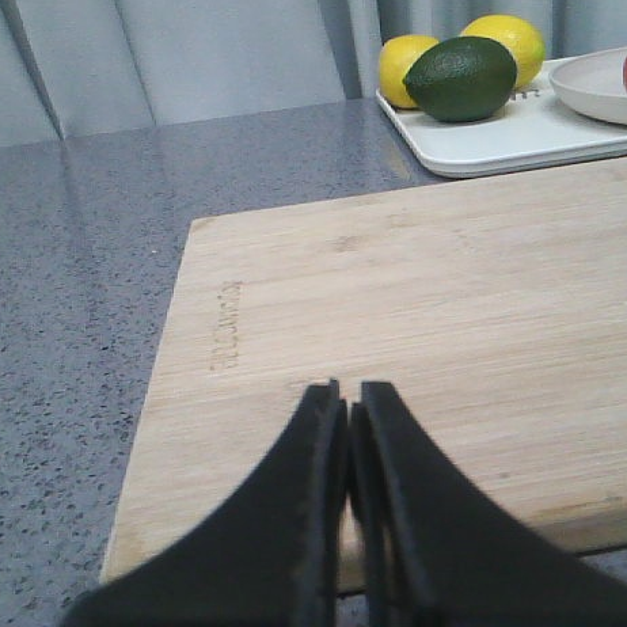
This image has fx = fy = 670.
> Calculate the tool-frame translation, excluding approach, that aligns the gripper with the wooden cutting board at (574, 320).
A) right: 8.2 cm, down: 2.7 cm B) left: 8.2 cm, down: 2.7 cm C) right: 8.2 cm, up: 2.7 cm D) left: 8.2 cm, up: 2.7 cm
A)
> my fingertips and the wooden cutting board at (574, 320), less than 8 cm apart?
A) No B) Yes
A)
